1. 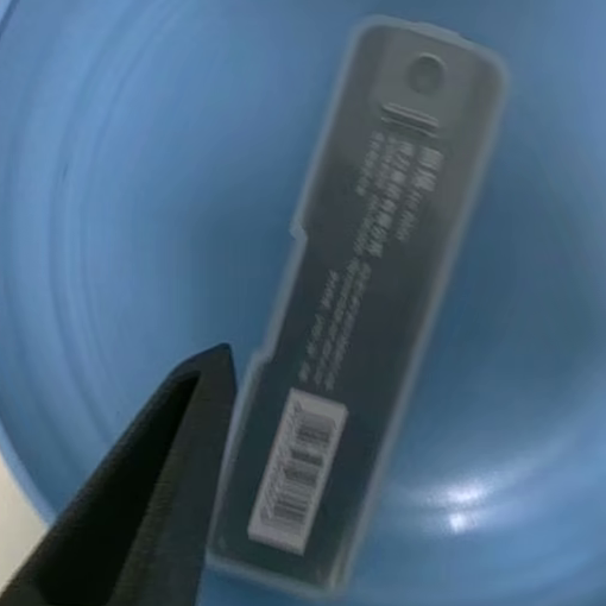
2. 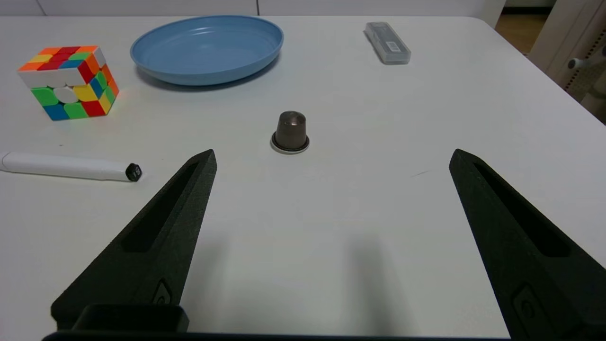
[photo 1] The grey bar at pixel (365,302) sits 170 millimetres from the camera.
